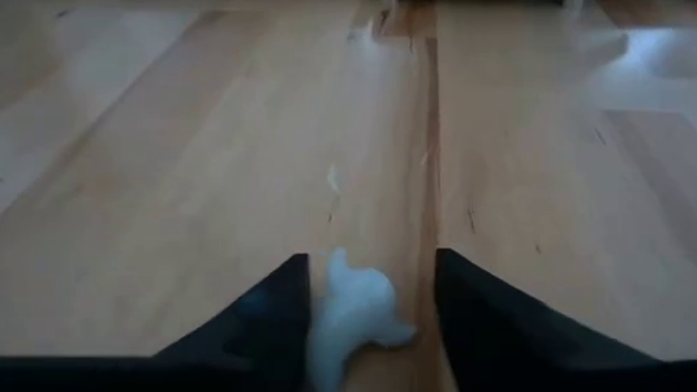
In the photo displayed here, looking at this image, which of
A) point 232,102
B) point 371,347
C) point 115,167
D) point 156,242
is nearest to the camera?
point 371,347

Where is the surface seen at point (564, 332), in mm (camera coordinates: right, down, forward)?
(33, 21, 67)

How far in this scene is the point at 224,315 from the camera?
0.232 ft

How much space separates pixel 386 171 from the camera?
0.14 meters

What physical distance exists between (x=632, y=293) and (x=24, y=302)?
158 mm

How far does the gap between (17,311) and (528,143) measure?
167mm

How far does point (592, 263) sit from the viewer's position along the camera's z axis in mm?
118

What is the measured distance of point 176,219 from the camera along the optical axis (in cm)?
12.8

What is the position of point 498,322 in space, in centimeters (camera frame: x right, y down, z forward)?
(2.6, 2.2, 7.4)

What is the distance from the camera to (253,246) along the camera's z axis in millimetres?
120

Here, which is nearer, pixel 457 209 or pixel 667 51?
pixel 457 209

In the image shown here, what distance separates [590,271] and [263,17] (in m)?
0.21

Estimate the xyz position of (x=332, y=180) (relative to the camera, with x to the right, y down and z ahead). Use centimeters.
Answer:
(-0.5, -0.5, 14.1)

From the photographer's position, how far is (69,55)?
20.7cm

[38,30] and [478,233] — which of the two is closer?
[478,233]

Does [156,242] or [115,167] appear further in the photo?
[115,167]

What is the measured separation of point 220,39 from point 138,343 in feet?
0.56

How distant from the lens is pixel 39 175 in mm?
142

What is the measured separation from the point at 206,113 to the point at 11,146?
74 mm

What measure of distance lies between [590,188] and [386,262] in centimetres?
7.6

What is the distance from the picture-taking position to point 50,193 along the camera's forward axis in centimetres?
13.6

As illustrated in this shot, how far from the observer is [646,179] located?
14.3 centimetres

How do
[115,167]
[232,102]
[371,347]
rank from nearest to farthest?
[371,347] < [115,167] < [232,102]
